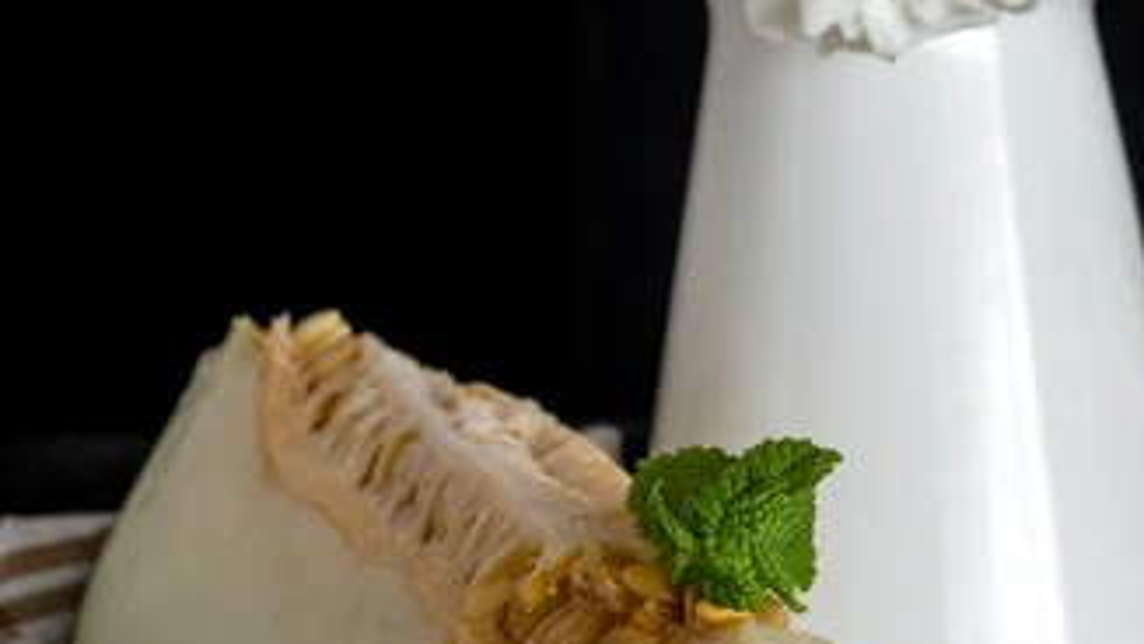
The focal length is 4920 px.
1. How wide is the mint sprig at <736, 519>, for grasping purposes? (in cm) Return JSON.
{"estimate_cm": 3.8}
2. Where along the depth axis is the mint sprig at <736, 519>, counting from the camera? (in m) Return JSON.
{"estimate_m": 0.992}
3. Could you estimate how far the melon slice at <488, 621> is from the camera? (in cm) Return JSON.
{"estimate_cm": 104.0}
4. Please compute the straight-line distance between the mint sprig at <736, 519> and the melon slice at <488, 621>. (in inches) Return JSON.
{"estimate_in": 2.9}
